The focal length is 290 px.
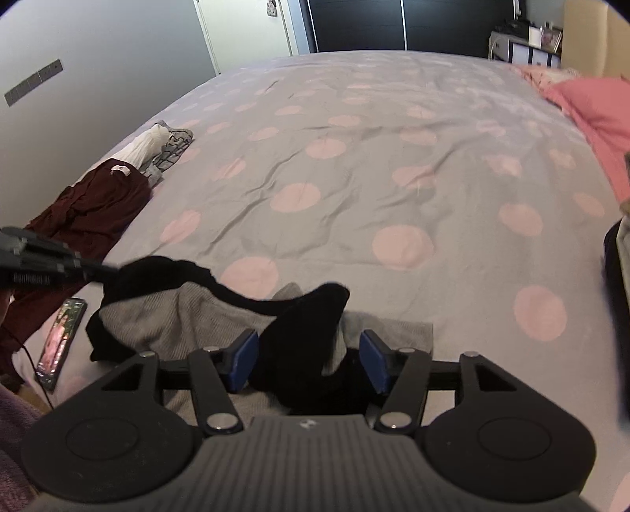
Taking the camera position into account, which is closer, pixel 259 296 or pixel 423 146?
pixel 259 296

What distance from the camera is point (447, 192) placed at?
385 millimetres

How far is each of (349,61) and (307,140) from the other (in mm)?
809

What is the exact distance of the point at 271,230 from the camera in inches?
15.14

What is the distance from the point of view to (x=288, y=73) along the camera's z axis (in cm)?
100.6

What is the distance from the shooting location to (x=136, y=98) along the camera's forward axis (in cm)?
161.0

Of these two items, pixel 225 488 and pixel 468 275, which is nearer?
pixel 225 488

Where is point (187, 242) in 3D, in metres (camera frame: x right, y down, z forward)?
(-0.176, -0.033, 0.397)

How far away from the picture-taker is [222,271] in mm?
352

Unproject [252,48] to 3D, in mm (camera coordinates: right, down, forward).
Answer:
(-525, -1933, 2077)

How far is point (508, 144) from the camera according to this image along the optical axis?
0.46 m

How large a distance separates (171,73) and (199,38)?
0.53 meters

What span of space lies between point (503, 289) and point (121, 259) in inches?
20.90

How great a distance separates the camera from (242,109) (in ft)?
2.52

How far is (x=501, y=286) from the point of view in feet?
0.91

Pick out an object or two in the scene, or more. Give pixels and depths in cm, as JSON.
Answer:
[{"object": "phone", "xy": [61, 335], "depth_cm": 31.8}, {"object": "dark red garment", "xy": [91, 205], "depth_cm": 45.4}]

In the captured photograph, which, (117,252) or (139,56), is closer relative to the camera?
(117,252)

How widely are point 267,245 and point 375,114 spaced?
1.431 feet
